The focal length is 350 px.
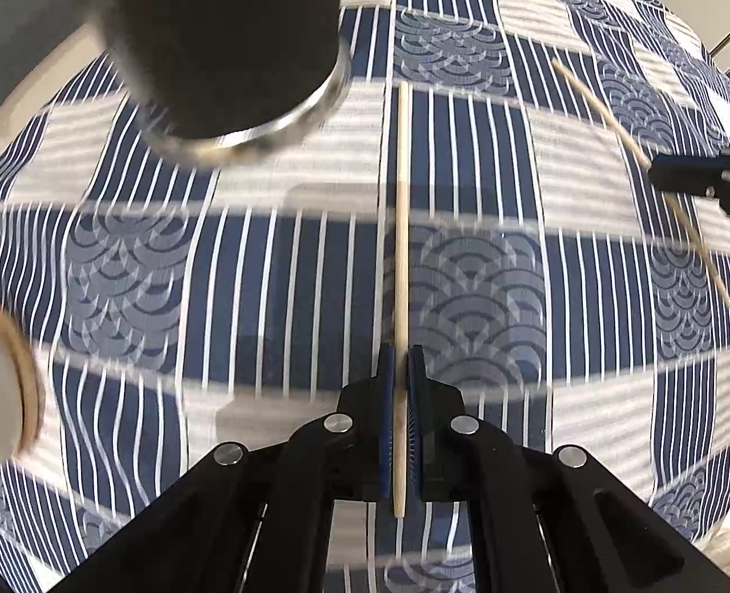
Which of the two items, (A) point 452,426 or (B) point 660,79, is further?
(B) point 660,79

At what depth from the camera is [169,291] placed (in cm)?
12.8

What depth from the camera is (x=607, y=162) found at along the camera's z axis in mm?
158

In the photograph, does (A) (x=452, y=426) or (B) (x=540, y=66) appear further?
(B) (x=540, y=66)

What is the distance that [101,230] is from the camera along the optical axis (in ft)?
0.423

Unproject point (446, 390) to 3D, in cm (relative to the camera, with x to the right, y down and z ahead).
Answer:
(2.2, 2.6, 9.3)

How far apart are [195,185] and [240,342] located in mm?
71

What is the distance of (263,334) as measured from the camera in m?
0.128

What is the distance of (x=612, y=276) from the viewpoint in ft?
0.475

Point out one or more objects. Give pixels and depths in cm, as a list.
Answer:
- pale wooden chopstick [401,216]: 14.1 cm

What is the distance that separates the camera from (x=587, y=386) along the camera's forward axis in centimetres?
13.4

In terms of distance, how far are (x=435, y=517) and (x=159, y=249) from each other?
157 millimetres

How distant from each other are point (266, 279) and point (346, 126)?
78mm

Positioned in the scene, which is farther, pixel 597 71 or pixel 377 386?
pixel 597 71

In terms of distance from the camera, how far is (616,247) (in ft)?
0.486

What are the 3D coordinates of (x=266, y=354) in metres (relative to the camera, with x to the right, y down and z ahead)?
(-0.037, 0.022, 0.127)

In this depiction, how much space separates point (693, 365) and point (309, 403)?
0.715 feet

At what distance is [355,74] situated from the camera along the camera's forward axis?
154mm
